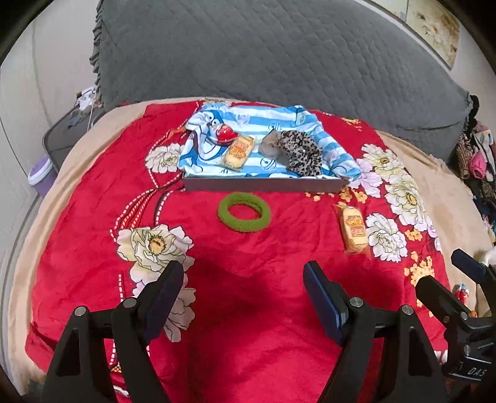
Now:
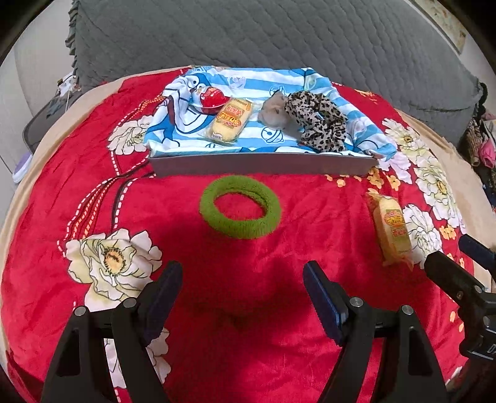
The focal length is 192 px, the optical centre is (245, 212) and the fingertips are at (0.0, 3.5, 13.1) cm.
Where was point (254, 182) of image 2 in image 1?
[254, 197]
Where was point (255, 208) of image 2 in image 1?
[254, 213]
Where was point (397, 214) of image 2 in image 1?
[357, 218]
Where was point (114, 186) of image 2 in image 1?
[155, 195]
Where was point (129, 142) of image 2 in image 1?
[162, 164]
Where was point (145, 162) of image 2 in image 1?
[176, 179]
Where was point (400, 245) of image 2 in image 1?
[358, 240]
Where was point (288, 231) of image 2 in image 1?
[275, 229]
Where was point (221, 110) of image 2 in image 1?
[232, 145]
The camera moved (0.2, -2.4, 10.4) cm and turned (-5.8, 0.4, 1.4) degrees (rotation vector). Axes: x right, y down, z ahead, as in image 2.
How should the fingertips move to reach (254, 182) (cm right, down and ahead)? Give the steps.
Match in image 1: (254, 197)
Lens distortion: small
With the camera's turn undone = (254, 197) rotated by (5.8, -0.4, -1.4) degrees = (252, 177)
Shift in y = 177 − 182 = -5 px, too small to triangulate
Depth ≈ 20.0 cm
Right of the camera = (x − centre x) × depth ÷ focal length = (254 − 245) × 20.0 ÷ 192 = 0.9 cm
Down from the camera = (y − centre y) × depth ÷ focal length = (182 − 212) × 20.0 ÷ 192 = -3.1 cm
From the fingertips = (right, down, depth) − fingertips = (0.9, -3.1, 20.0) − (0.0, 3.5, 13.1) = (0.9, -6.6, 6.9) cm
Is that point where the fingertips would close? no
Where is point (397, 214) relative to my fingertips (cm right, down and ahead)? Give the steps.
Match in image 1: (357, 218)
Lens distortion: too large to triangulate
Depth ≈ 17.8 cm
Right of the camera ≈ 18.4 cm
Down from the camera ≈ 0.2 cm
From the fingertips = (right, down, depth) − fingertips = (18.4, 0.2, 17.8) − (0.0, 3.5, 13.1) = (18.4, -3.3, 4.7) cm
Is that point where the fingertips would close? no
